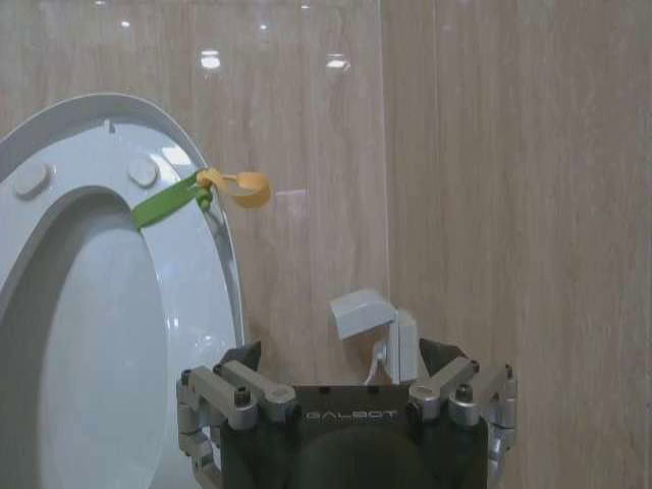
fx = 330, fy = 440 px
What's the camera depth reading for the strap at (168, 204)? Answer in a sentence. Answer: The strap at (168, 204) has a depth from the camera of 42.5 centimetres.
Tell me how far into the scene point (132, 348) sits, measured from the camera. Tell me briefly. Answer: The distance from the camera to point (132, 348) is 43.9 centimetres.
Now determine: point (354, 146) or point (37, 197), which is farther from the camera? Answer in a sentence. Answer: When point (354, 146) and point (37, 197) are compared by camera distance, the farther is point (354, 146).
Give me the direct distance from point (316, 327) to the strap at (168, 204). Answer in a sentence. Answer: A string stretched from point (316, 327) to the strap at (168, 204) would measure 42.8 centimetres.
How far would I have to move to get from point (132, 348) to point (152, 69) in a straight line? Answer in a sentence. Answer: The actual distance between point (132, 348) and point (152, 69) is close to 47.8 centimetres.
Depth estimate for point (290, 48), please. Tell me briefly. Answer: The camera is separated from point (290, 48) by 73.7 centimetres.
